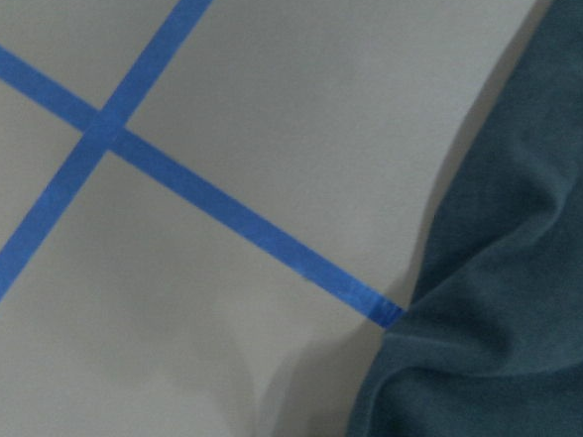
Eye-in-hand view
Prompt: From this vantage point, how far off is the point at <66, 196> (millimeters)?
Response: about 167 mm

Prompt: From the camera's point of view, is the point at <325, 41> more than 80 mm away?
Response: yes

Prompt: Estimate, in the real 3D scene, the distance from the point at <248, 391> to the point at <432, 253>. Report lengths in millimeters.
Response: about 86 mm

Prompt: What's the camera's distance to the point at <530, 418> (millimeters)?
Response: about 165 mm

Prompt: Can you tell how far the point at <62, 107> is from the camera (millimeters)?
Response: about 168 mm

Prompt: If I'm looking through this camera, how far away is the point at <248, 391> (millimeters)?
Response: about 169 mm

